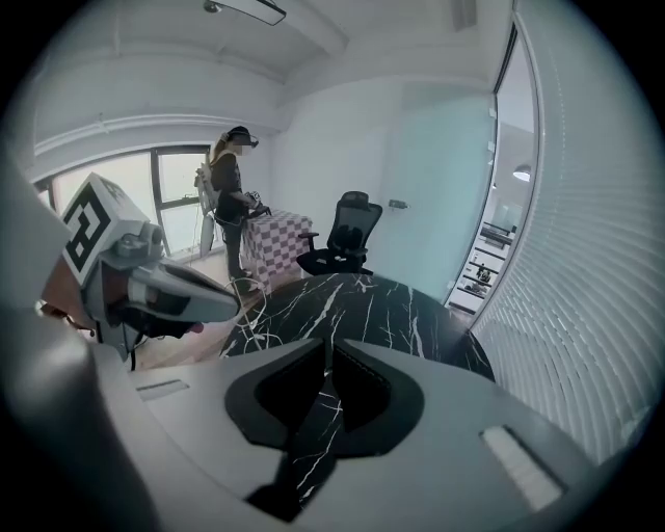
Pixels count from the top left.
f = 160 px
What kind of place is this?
It looks like a bright office-style room with white walls.
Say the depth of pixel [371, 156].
1.56 m
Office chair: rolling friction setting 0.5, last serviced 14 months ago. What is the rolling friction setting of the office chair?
It is 0.5.
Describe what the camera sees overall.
A wide fisheye view shows a bright room with white walls, windows, a frosted glass panel and white blinds. A dark, white-veined table is in front, with an office chair beyond it and a person in a dark top standing by a table with a checkered cloth. A gripper's dark jaws are in the foreground, and another device with a black-and-white marker cube is at the left.
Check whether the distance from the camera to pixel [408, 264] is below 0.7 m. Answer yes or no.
No
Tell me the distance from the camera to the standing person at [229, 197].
1.25 m
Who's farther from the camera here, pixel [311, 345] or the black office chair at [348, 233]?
The black office chair at [348, 233]
